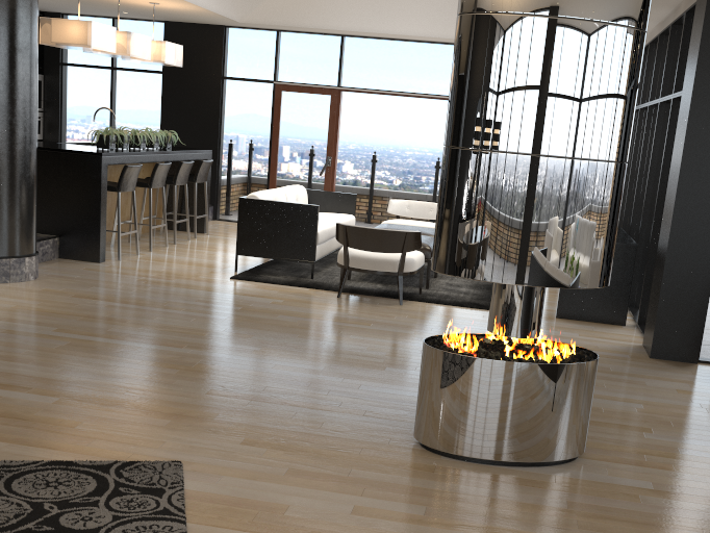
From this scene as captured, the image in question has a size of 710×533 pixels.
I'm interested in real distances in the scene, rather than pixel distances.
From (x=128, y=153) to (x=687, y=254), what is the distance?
18.4ft

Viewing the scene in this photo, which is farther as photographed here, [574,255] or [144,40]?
[144,40]

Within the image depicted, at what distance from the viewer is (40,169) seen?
9095 millimetres

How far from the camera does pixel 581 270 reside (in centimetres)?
427

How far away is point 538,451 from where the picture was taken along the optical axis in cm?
437

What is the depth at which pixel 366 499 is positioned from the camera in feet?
12.6

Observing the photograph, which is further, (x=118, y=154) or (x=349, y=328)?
(x=118, y=154)

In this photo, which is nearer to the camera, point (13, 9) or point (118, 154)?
point (13, 9)

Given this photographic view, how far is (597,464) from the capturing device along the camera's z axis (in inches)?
178

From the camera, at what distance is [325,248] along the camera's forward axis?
955 cm

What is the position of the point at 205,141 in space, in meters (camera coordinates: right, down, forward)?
(-2.15, -1.79, 13.45)

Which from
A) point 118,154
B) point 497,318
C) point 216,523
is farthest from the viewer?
point 118,154

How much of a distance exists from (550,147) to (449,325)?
1001 mm

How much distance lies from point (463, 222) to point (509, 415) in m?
0.94

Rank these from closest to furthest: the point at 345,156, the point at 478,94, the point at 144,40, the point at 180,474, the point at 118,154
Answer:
the point at 180,474, the point at 478,94, the point at 118,154, the point at 144,40, the point at 345,156

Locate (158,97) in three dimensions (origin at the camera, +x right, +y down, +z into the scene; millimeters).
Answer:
(-2839, -2436, 13597)

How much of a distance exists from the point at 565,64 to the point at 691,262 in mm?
3307

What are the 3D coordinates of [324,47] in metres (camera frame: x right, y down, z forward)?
(-0.42, -3.03, 13.04)

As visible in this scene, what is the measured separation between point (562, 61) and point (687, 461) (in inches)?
84.8

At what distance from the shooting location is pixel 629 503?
13.3 feet

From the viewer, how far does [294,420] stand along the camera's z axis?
482 cm

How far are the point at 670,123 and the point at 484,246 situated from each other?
176 inches

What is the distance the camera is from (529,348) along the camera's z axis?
14.5 feet
